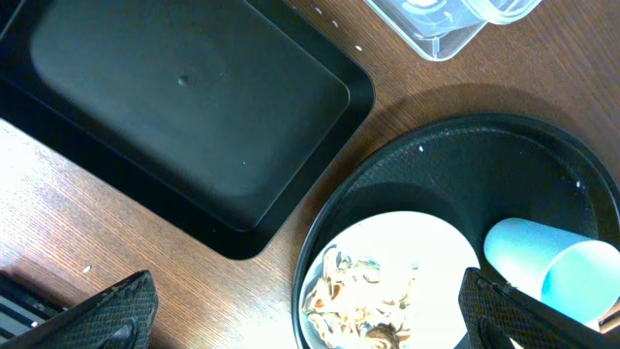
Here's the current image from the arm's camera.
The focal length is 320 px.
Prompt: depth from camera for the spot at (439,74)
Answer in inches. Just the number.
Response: 11.5

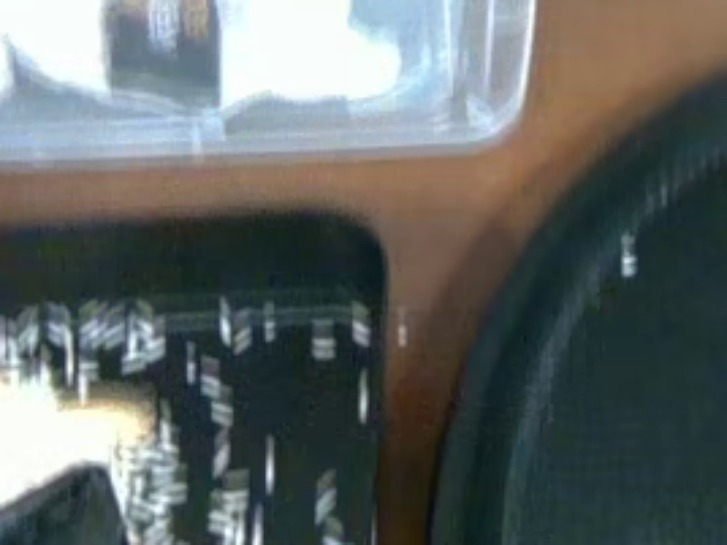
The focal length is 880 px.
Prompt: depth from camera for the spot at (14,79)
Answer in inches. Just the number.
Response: 13.3

